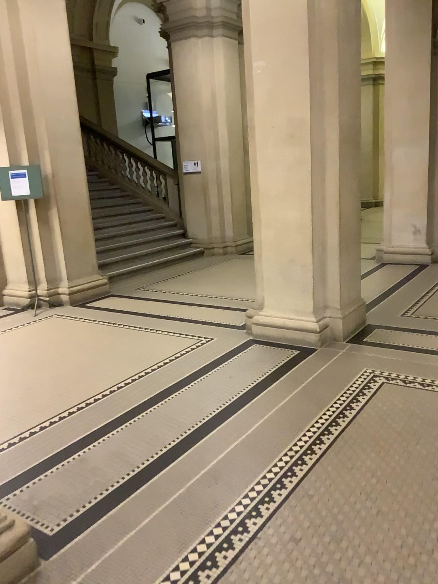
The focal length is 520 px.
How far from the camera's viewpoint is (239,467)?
9.47ft

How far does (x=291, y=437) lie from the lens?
10.4 feet

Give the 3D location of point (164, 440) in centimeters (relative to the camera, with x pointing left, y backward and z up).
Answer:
(34, -322, -92)

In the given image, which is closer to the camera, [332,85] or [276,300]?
[332,85]

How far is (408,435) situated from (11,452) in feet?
7.79

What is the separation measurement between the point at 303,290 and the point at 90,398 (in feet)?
6.86

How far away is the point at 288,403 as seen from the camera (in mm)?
3612

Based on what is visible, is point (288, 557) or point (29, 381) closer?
point (288, 557)

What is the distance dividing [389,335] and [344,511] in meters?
2.60

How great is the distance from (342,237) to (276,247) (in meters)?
0.60

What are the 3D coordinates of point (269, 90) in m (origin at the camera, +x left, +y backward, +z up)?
(-0.43, -4.45, 1.74)

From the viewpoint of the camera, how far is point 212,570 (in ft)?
7.05

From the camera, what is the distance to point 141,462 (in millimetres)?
2992

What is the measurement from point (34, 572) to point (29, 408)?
5.62ft

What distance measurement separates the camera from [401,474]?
2717mm

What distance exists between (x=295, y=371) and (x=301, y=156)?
183cm

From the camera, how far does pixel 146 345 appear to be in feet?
16.3

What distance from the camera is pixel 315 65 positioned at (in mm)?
4378

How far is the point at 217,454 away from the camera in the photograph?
9.92 feet

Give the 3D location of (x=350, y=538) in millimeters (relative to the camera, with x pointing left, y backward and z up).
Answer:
(-574, -2286, -1079)

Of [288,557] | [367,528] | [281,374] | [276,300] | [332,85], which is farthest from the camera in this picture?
[276,300]

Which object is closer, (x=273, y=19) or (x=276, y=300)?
(x=273, y=19)

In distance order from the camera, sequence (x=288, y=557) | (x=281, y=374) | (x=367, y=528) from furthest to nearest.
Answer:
(x=281, y=374)
(x=367, y=528)
(x=288, y=557)
